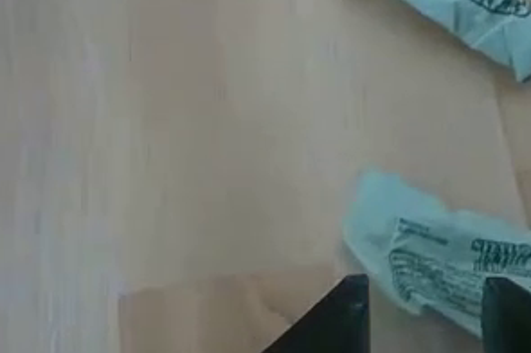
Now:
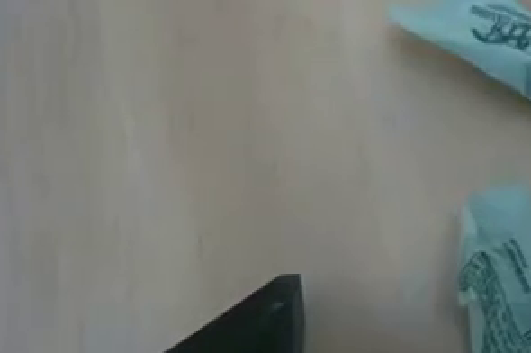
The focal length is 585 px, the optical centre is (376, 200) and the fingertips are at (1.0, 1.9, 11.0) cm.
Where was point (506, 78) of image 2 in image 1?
[437, 16]
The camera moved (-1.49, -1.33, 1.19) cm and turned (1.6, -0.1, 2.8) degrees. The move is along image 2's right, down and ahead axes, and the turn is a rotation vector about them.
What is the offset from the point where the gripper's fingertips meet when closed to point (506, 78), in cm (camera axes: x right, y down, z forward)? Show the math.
Match in image 1: (437, 16)
Lens distortion: small
Without the rotation = (437, 16) rotated by (-1.6, 0.1, -2.8) degrees = (429, 31)
Disparity in x = 429 − 506 = -77 px
Pixels from centre = 429 − 376 = 53 px
Depth = (focal length × move right − pixels from centre × move ahead) ÷ disparity = (585 × (-1.49) − 53 × 1.19) ÷ (-77) = (-871.65 − 63.07) ÷ (-77) = -934.72 ÷ (-77) = 12.1 cm
Right of the camera = (x − centre x) × depth ÷ focal length = (506 − 376) × 12.1 ÷ 585 = 2.7 cm
Down from the camera = (y − centre y) × depth ÷ focal length = (78 − 200) × 12.1 ÷ 585 = -2.5 cm
Offset = (right, down, depth) − fingertips = (2.7, -2.5, 12.1) − (1.0, 1.9, 11.0) = (1.7, -4.4, 1.1) cm
Between the fingers? no
